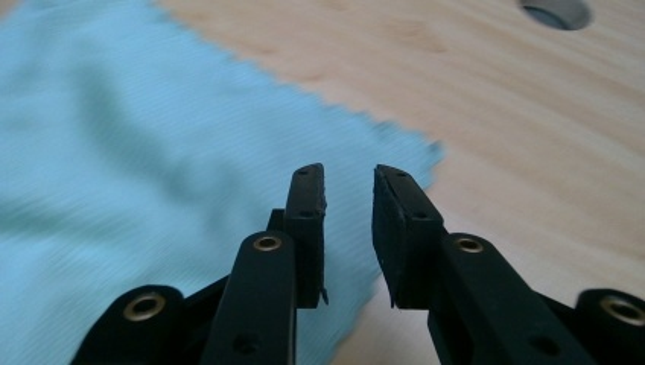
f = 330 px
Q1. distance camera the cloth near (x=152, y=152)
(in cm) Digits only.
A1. 15.3

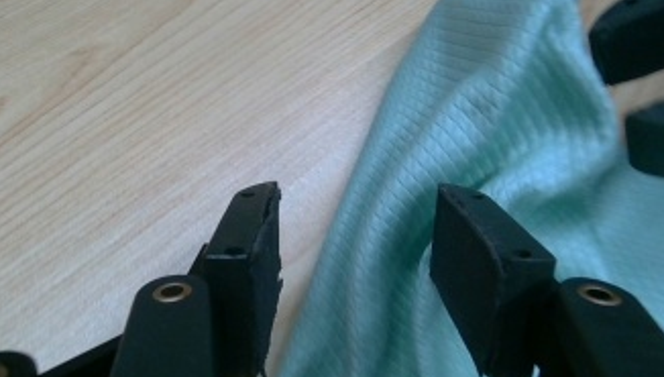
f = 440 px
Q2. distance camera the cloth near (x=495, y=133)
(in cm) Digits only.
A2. 10.7

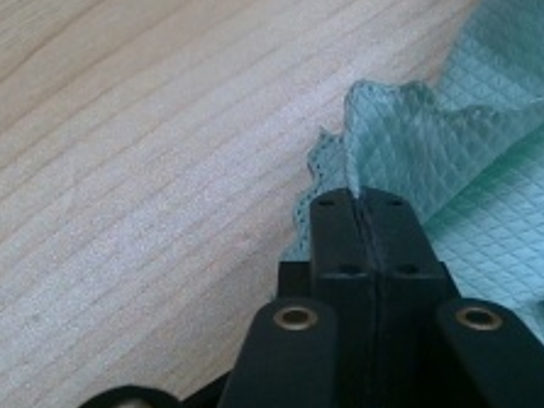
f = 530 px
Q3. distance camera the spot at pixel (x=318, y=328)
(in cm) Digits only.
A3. 6.9

